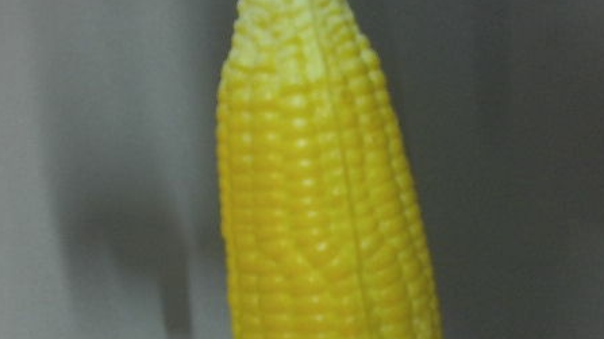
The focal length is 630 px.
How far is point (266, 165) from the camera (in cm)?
12.9
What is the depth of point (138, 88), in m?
0.17
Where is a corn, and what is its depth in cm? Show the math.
Pixel: (331, 284)
Opposite edges: (222, 218), (415, 192)
Span in pixels = √((415 − 222)² + (218 − 192)²) = 195 px
Physical span ≈ 4.3 cm
Distance from the camera = focal length × physical span / span in pixels = 630 × 4.3 / 195 = 13.9 cm
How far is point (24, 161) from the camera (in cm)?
17.0
